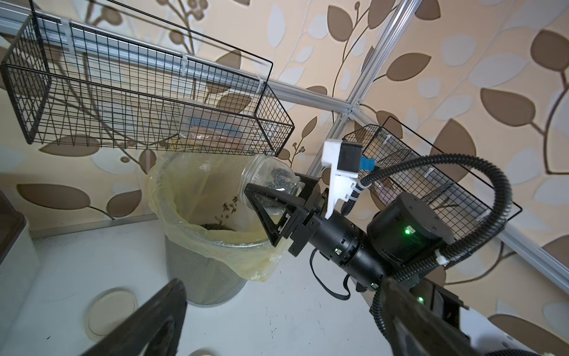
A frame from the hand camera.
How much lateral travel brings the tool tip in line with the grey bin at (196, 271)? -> Left 16.5 centimeters.
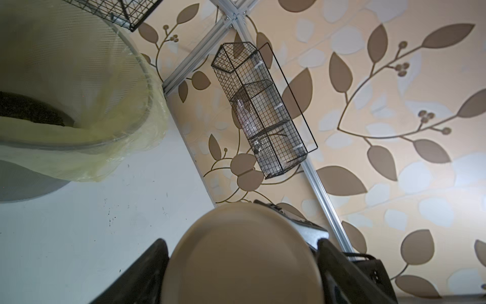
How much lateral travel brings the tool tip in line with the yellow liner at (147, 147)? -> Left 16.6 centimeters.
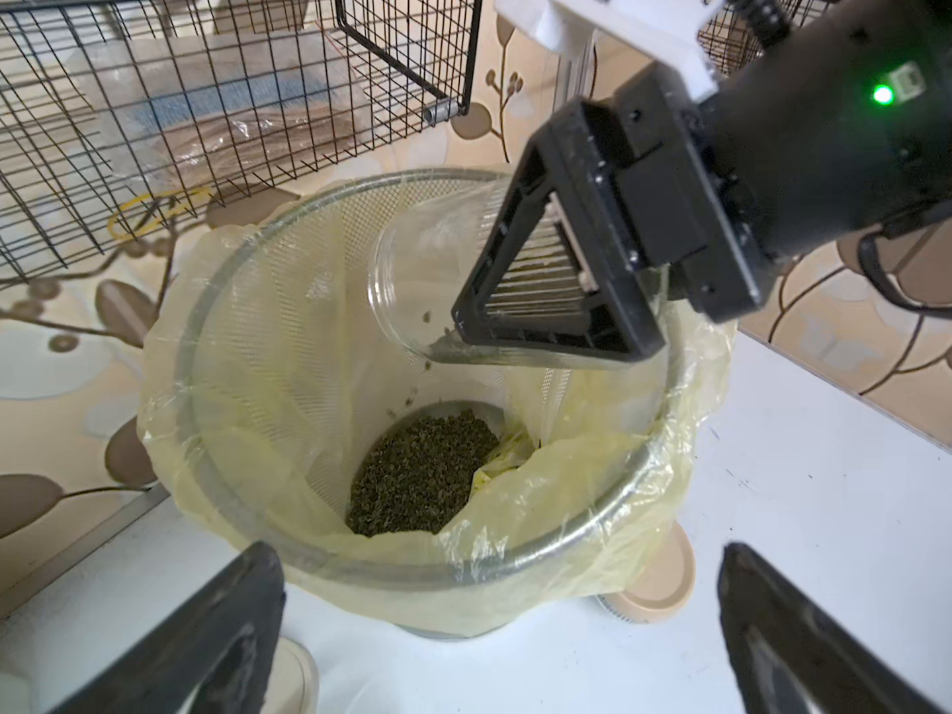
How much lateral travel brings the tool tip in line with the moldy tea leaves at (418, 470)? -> Left 8.3 centimeters.
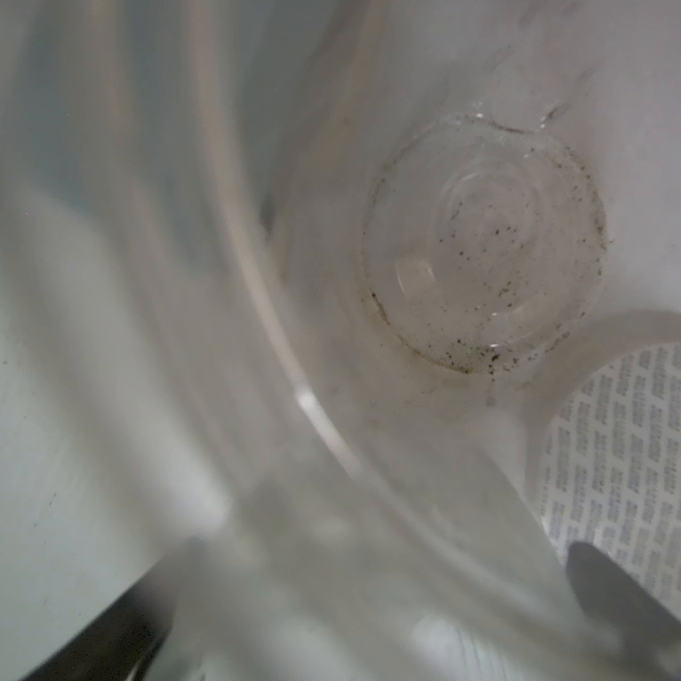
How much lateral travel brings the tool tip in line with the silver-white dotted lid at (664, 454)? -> Right 9.4 centimeters.
